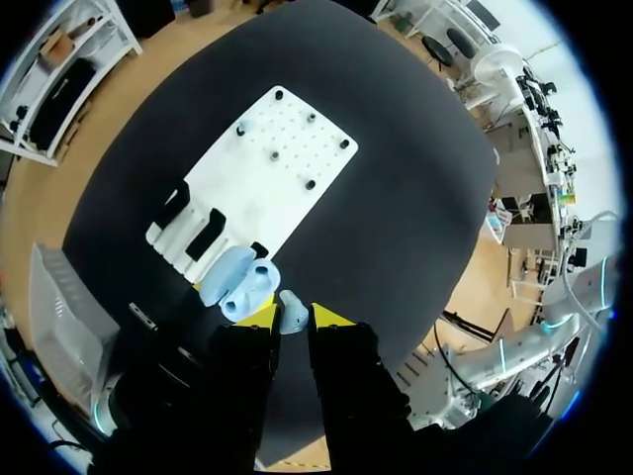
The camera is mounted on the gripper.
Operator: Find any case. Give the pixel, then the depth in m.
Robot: (242, 285), 0.13 m
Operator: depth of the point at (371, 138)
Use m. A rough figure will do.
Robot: 0.29 m
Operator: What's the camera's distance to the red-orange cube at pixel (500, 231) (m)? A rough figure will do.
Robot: Not in frame
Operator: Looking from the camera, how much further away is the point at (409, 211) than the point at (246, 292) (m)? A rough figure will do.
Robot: 0.17 m
